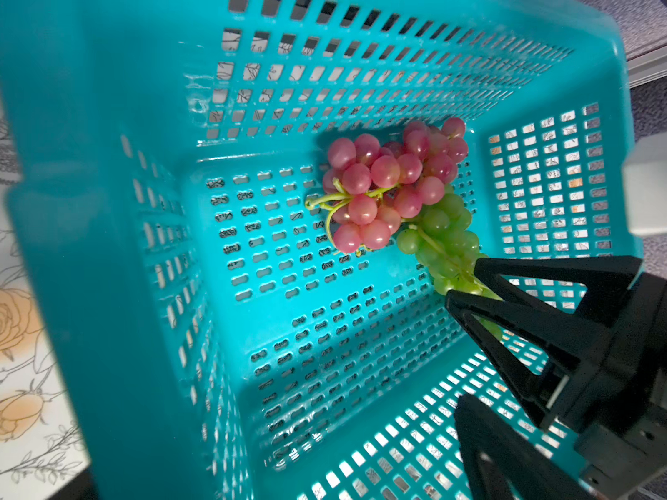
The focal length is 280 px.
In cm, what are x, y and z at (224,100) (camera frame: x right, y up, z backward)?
(-4.9, 6.2, -12.1)

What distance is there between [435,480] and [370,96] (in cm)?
22.1

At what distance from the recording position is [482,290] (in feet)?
0.711

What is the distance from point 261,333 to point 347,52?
148mm

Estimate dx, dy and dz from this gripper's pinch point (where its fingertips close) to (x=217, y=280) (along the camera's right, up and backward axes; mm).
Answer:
(-60, 34, -60)

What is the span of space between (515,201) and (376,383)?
0.213 m

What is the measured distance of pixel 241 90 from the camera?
0.121 metres

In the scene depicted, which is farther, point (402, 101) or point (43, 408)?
point (402, 101)

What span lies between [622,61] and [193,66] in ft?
0.976

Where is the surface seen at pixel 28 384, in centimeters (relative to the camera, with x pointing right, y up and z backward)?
(-13.3, -5.5, -11.4)

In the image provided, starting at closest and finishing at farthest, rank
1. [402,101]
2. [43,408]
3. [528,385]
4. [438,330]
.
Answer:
[43,408] → [528,385] → [402,101] → [438,330]

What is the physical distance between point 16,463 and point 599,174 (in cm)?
40.1

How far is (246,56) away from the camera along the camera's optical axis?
0.345 feet

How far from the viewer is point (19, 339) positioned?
0.112 m

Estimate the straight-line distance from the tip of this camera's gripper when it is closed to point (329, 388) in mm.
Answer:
111

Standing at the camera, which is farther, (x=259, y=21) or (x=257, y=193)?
(x=257, y=193)

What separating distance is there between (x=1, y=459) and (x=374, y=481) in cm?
18.4

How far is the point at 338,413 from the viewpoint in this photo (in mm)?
203

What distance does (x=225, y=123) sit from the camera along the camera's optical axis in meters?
0.137

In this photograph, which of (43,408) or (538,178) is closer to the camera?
(43,408)

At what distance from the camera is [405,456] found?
189 millimetres

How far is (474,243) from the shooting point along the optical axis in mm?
216

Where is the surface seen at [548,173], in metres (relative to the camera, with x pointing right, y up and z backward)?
(0.193, 0.065, -0.267)

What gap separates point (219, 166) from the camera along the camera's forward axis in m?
0.157

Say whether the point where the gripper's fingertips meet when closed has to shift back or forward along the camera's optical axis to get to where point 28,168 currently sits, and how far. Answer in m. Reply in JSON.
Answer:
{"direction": "back", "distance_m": 0.052}

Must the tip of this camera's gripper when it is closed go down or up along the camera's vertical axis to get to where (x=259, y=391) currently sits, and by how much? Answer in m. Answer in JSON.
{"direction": "down", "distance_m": 0.031}

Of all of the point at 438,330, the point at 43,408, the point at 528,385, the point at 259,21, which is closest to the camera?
the point at 259,21
